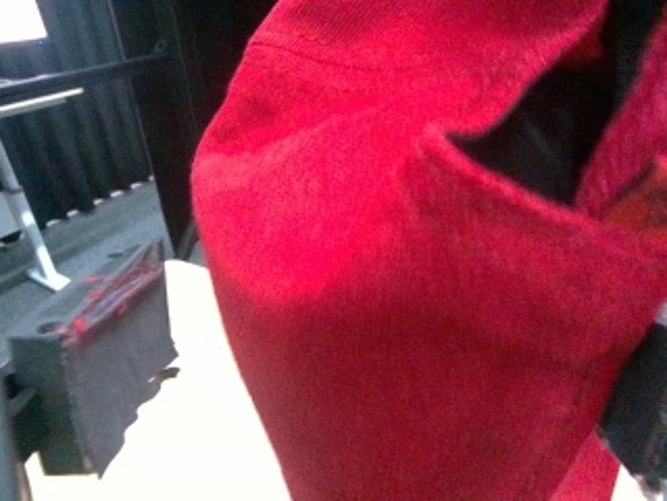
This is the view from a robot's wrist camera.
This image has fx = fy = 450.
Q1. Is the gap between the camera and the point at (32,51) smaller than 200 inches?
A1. Yes

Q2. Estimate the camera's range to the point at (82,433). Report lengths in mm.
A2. 67 millimetres

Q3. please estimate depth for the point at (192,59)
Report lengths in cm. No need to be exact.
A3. 134 centimetres

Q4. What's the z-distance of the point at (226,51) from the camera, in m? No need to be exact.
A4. 1.45 metres

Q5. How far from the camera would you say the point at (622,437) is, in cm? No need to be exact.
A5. 8 centimetres

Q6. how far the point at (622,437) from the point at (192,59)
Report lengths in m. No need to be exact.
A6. 1.47 metres

